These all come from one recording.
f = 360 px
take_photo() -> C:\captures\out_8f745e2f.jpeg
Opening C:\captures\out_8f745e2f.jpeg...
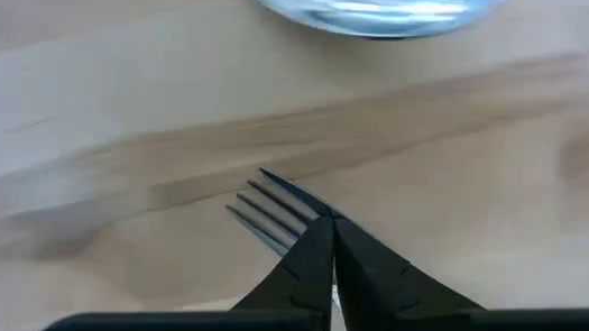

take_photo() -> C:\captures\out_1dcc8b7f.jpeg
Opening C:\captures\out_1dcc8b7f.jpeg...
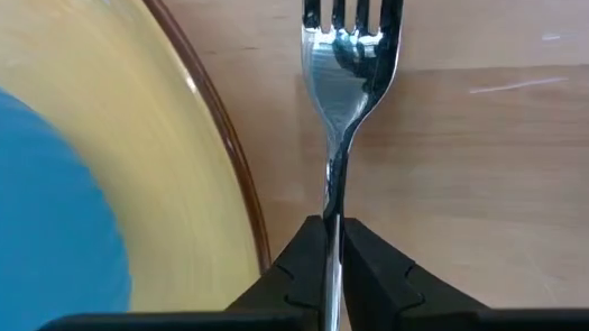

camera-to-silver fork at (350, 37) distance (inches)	4
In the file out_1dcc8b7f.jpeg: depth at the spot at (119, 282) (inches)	7
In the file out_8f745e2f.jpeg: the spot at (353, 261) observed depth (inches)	3
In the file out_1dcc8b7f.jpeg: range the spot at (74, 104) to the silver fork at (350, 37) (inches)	4
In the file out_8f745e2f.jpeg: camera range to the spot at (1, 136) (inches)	5
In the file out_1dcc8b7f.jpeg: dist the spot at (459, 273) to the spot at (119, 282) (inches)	6
